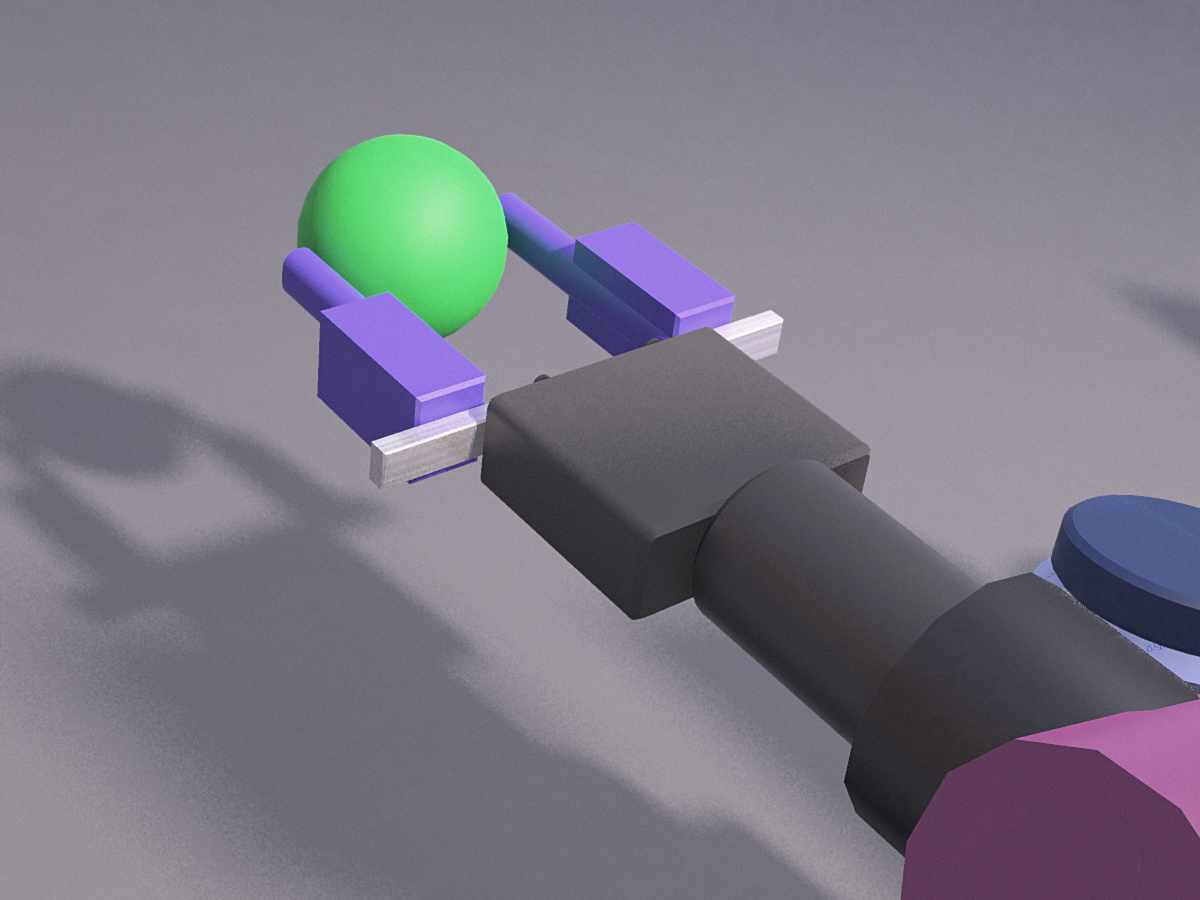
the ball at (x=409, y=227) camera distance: 20.9 inches
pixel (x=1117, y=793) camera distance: 13.8 inches
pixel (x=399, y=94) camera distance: 48.8 inches
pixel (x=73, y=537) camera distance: 24.9 inches
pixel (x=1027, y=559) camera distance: 30.4 inches
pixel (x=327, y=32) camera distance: 53.4 inches
